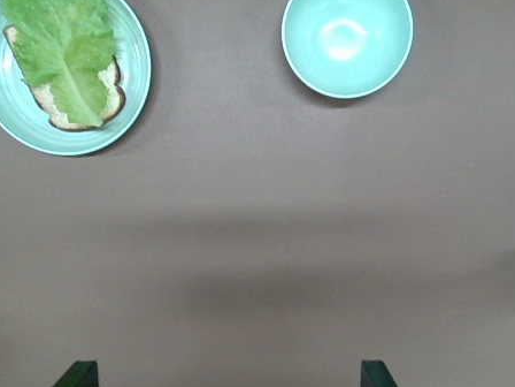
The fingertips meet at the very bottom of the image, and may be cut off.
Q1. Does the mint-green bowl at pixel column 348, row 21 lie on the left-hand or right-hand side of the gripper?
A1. Right!

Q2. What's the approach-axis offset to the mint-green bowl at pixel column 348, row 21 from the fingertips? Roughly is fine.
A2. Roughly 36cm.

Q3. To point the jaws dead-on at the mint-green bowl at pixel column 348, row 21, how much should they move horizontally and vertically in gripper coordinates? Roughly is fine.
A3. Right: 11cm / up: 24cm.

